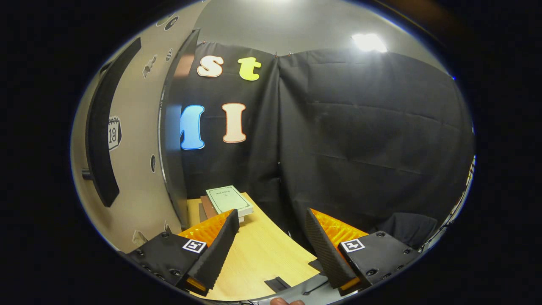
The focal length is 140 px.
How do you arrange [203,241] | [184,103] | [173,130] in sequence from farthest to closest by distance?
[184,103] → [173,130] → [203,241]

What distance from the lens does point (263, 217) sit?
0.62 m

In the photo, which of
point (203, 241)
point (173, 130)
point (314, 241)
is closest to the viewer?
point (203, 241)

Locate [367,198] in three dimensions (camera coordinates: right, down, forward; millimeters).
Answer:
(575, 289, 630)

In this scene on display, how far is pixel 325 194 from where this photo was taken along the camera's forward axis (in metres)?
0.79

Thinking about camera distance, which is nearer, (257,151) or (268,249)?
(268,249)

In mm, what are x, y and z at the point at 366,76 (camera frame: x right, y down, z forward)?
(603, -570, 557)

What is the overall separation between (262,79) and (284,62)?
0.29 meters

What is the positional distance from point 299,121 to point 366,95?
503mm

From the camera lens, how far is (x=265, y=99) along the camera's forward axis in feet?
3.11

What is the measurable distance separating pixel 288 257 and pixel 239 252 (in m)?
0.19

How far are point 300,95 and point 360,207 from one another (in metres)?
0.93

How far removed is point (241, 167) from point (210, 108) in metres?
0.51

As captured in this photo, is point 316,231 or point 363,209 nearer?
point 316,231

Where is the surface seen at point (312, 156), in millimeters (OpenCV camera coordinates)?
(261, 9, 835)

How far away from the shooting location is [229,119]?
0.84m

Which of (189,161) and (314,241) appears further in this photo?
(189,161)

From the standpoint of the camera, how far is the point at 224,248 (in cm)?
8.2

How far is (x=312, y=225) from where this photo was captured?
11.5cm

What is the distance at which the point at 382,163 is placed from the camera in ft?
1.90

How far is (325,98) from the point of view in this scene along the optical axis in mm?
750

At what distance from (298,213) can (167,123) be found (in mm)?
943

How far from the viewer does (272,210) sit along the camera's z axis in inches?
40.66
